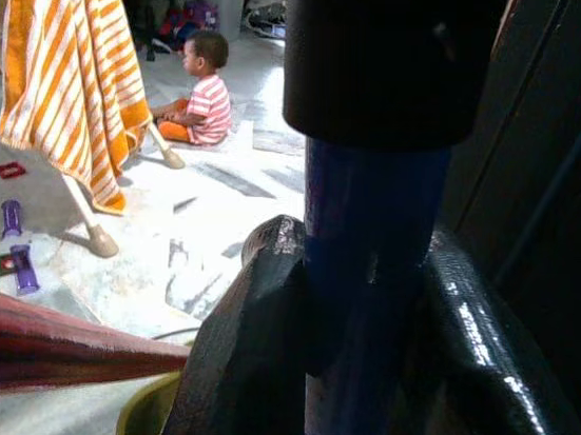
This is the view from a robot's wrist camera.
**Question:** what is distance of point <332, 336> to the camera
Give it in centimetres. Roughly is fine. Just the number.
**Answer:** 7

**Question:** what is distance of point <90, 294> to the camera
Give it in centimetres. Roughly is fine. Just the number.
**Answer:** 107

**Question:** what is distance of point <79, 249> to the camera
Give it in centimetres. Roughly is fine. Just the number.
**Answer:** 119

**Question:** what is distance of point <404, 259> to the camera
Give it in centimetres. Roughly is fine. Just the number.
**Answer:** 6

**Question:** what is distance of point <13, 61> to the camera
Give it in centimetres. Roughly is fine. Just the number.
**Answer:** 97

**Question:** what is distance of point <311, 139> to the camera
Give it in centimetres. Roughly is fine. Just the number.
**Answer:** 6

